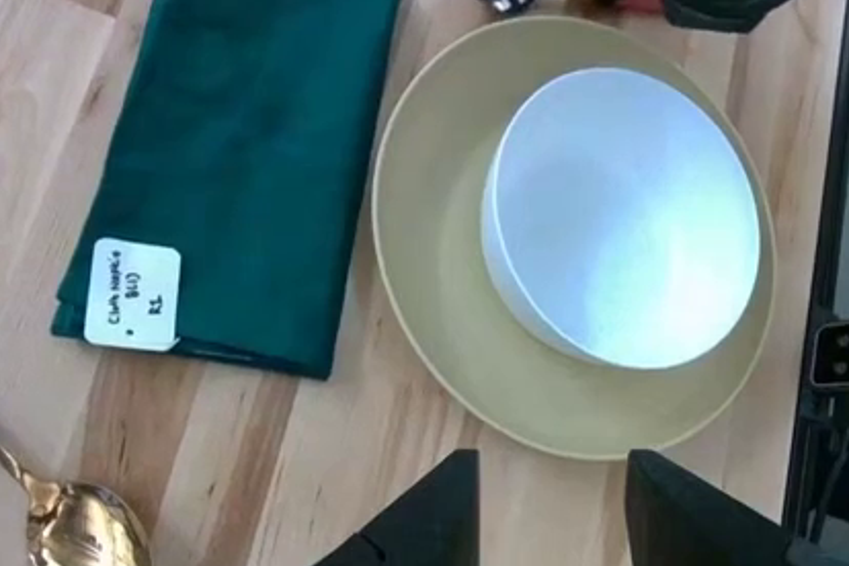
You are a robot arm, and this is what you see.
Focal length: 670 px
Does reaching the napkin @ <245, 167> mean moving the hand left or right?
left
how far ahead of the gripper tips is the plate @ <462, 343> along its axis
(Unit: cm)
24.3
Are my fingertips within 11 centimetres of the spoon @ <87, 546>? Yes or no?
No.
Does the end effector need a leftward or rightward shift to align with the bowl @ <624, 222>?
right
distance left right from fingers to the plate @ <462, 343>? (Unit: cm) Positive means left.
3.4
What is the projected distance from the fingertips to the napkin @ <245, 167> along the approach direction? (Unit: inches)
9.7
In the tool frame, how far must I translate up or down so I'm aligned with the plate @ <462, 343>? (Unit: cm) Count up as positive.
-5.3
